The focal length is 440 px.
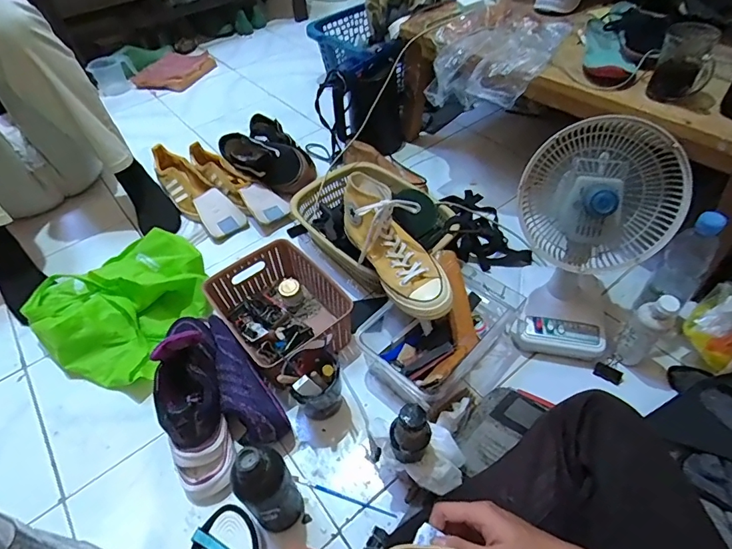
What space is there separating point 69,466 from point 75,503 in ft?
0.22

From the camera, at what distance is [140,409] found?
74.8 centimetres

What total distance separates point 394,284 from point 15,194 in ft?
3.15

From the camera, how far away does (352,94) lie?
105.3cm

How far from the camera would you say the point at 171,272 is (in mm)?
851

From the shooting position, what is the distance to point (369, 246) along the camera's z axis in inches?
28.90

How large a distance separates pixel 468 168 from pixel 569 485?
2.672 feet

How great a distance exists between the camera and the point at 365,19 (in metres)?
1.47

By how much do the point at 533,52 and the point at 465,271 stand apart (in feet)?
1.42

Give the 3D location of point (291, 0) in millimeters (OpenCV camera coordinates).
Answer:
(-314, -1153, 1841)

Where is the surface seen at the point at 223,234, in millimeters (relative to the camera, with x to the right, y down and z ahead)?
(-327, -91, 1002)

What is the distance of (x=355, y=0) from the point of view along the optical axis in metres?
1.96

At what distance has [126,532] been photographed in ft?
2.04

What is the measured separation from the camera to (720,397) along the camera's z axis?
26.27 inches

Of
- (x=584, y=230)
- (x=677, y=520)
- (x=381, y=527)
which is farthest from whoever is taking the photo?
(x=584, y=230)

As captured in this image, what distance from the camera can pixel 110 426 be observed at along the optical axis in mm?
736

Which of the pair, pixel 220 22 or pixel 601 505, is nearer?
pixel 601 505

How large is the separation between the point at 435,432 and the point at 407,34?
33.30 inches

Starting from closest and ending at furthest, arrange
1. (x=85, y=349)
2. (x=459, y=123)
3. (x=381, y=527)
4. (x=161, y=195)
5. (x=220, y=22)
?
(x=381, y=527) < (x=85, y=349) < (x=161, y=195) < (x=459, y=123) < (x=220, y=22)

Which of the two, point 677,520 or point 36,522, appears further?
point 36,522

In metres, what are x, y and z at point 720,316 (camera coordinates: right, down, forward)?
(0.526, 0.062, 0.648)

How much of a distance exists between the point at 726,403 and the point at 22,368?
120.5cm

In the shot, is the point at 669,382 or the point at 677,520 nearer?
the point at 677,520
